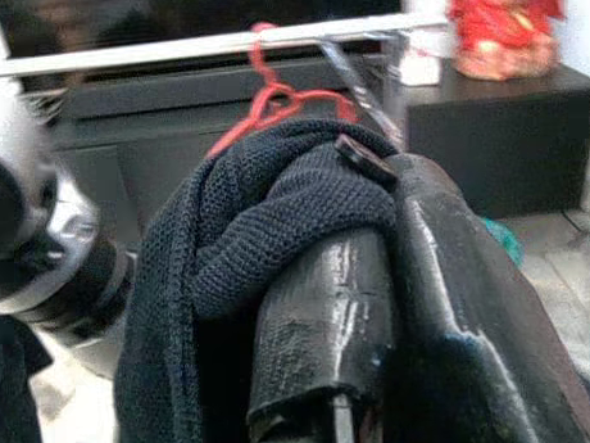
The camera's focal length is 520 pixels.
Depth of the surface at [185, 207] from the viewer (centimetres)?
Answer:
About 7.5 cm
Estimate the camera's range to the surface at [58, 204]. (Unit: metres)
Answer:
About 0.240 m
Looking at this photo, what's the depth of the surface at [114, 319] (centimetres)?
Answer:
About 26.9 cm
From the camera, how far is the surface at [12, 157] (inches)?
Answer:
About 7.8 in
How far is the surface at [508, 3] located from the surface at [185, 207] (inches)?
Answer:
About 51.3 in
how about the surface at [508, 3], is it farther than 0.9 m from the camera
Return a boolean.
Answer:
True
